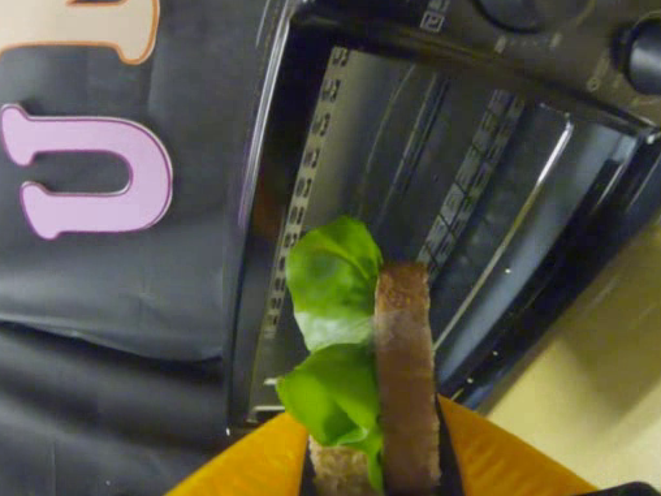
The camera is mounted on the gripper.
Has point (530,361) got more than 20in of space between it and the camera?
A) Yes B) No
B
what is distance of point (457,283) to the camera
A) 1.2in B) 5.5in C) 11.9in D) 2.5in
C
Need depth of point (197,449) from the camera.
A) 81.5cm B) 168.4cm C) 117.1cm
A
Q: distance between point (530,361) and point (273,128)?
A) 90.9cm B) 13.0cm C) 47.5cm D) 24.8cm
D
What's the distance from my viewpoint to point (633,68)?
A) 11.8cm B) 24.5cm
A
